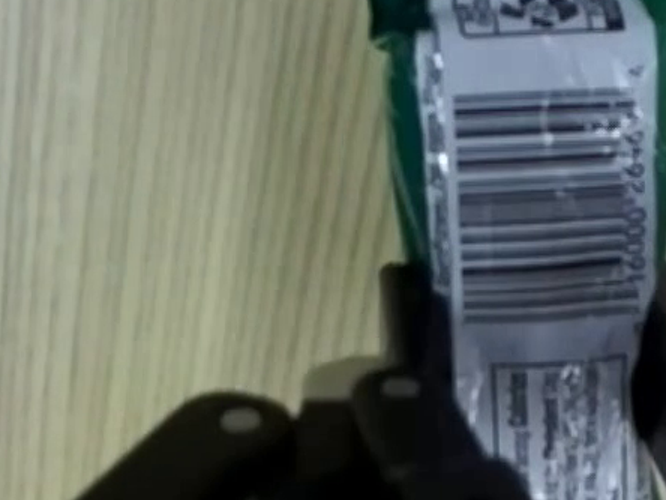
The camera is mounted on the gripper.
(1) How far away does pixel (282, 62) sit from the point where this was shot, in mm? Leave out the unit.
Solution: 227
(2) Check whether the camera can see a green-edged bar. Return a boolean.
Solution: True
(3) Tell me how far into the scene pixel (192, 5) sits, measured from the camera. Measure in mm. Leave out the unit.
Solution: 223
